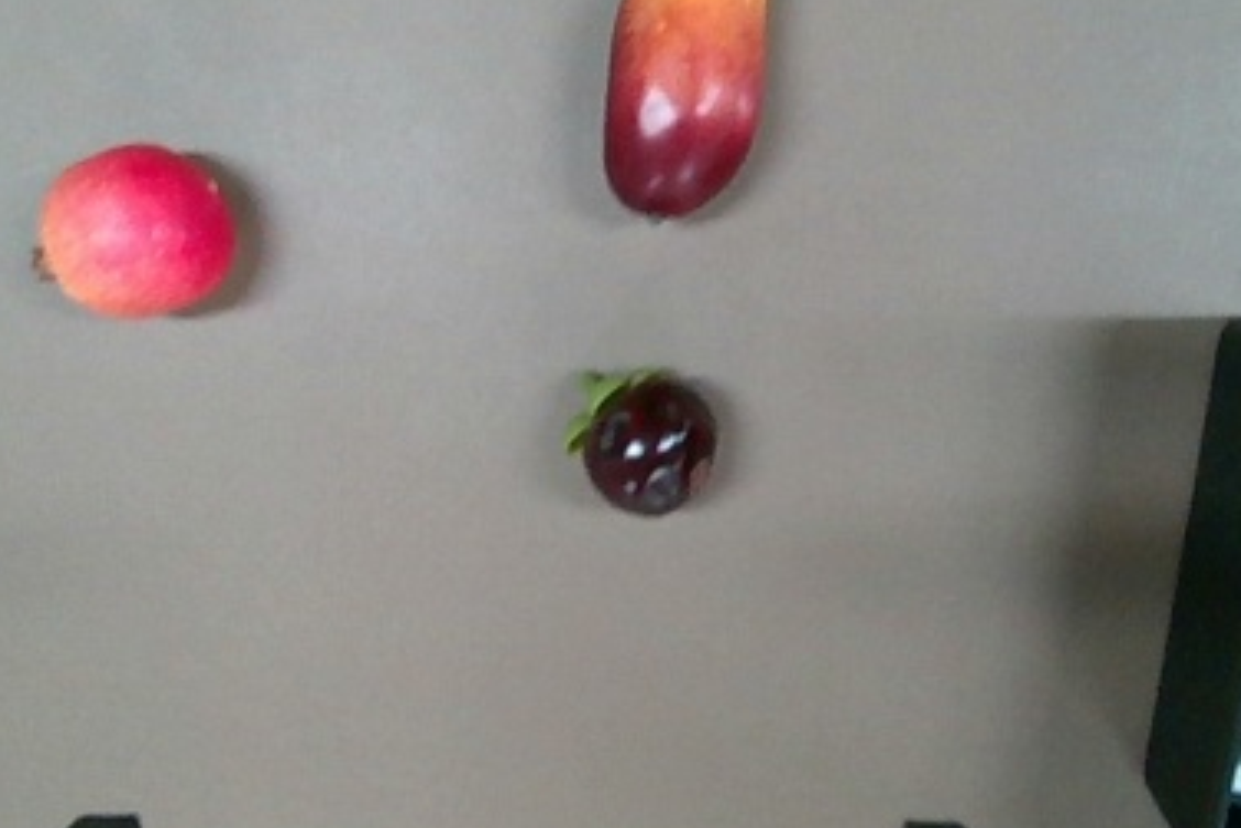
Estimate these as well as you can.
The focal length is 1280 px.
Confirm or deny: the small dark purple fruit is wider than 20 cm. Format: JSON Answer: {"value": false}
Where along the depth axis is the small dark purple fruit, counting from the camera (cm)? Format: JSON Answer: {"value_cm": 53.6}
